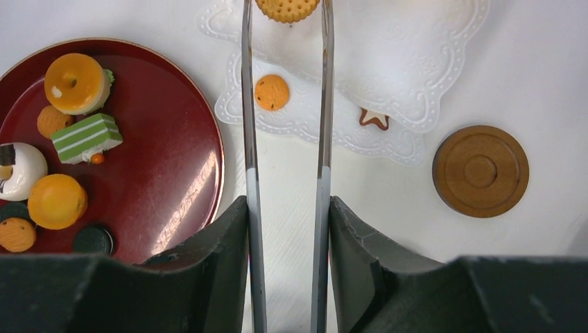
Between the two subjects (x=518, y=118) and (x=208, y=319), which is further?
(x=518, y=118)

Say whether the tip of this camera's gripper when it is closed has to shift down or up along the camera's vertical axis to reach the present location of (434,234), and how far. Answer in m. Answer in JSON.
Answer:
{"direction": "down", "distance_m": 0.063}

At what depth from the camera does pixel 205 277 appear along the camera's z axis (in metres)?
0.064

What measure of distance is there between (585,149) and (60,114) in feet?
2.072

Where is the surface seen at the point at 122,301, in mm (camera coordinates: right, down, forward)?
(-22, 17, 38)

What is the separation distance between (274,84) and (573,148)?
36.7 centimetres

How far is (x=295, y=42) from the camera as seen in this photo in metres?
0.227

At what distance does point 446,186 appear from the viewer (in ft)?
1.155

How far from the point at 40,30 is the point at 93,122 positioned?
0.504 feet

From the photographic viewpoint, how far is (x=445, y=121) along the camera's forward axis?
14.14 inches

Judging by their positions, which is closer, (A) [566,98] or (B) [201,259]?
(B) [201,259]

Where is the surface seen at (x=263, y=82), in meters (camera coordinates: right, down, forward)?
(-0.034, -0.101, 0.357)

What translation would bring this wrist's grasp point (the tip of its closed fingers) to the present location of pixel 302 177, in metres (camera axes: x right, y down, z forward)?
(0.014, -0.005, 0.212)

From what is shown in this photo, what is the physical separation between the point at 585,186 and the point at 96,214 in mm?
590

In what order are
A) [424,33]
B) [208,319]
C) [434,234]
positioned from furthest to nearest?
[434,234], [424,33], [208,319]

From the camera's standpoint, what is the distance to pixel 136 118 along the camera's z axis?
363 mm

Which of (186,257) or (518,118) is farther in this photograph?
(518,118)

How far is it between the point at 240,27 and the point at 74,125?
0.787ft

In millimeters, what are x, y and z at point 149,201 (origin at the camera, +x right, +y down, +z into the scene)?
(-173, 41, 360)

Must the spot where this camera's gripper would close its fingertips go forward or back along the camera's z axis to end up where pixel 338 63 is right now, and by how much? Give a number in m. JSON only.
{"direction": "forward", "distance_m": 0.077}

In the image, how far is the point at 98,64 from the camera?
337mm

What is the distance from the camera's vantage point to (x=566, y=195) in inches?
14.07

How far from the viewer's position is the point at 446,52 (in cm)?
22.1

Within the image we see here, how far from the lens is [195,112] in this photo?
36.2 centimetres

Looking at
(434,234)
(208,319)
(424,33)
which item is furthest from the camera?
(434,234)

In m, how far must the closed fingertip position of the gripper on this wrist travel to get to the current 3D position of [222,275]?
0.074

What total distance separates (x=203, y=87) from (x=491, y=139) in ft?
1.150
